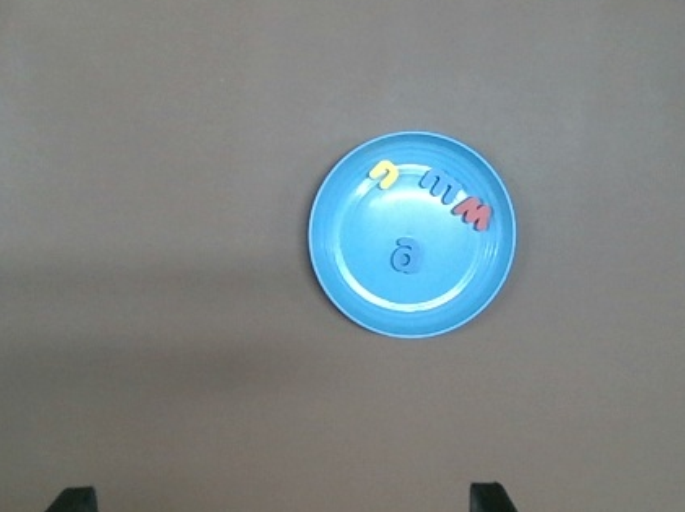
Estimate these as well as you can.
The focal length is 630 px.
For a 50 centimeters opening, is the sky blue plate at (412,216) narrow enough? (Y/N)
Y

I want to know how far the sky blue plate at (412,216) is from the camera. Measure in cm. No need to be exact. Digits only.
62

